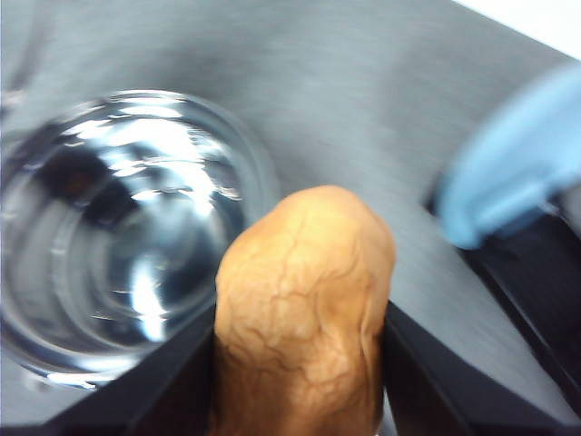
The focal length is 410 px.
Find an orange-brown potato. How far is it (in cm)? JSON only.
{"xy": [303, 279], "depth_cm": 9.6}
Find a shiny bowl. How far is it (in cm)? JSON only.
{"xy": [128, 195], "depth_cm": 42.8}
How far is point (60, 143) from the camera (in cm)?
36.4
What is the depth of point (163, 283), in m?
0.40
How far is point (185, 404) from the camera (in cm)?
9.0
